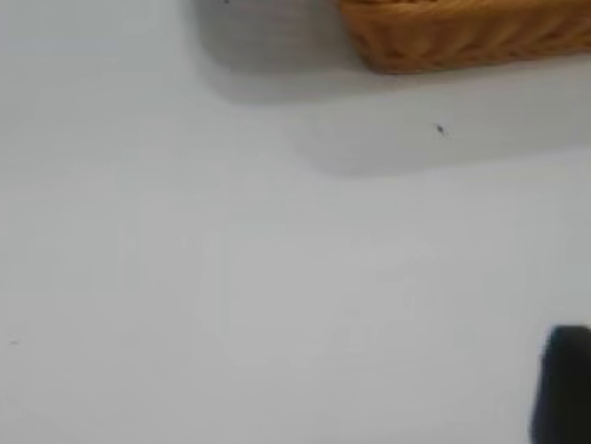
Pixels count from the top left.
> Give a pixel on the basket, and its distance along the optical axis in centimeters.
(509, 7), 38.1 centimeters
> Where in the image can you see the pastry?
Pastry not found.
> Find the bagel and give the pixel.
Bagel not found.
